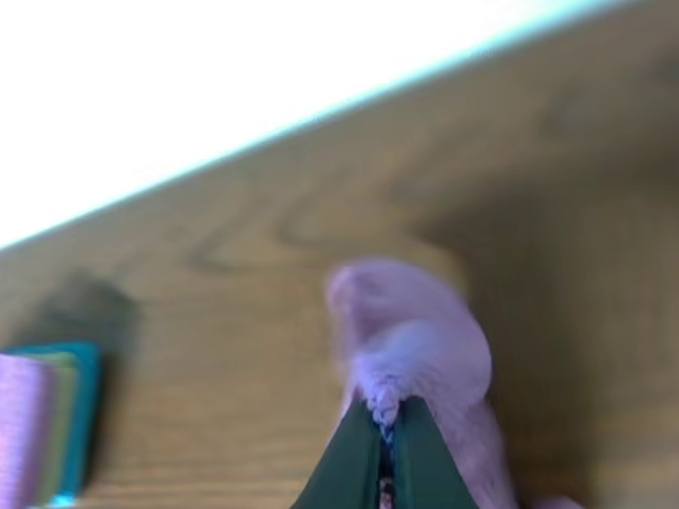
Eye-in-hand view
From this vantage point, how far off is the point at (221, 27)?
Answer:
That's 44.1 cm.
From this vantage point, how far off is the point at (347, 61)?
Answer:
That's 47.0 cm.
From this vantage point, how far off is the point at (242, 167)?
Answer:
That's 52.6 cm.
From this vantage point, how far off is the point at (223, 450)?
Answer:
That's 43.2 cm.
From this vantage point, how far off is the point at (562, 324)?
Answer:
That's 34.5 cm.
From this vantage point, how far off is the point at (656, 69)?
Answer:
That's 36.8 cm.
